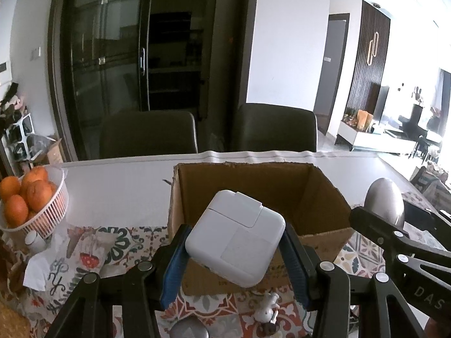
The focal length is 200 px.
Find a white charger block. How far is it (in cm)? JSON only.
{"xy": [234, 239], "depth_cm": 9.5}
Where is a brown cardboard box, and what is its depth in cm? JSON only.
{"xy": [297, 191], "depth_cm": 35.4}
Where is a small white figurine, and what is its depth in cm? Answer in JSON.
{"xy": [263, 314], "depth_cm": 23.0}
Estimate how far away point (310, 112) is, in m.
0.831
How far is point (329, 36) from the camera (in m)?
2.482
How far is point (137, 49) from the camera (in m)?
1.054
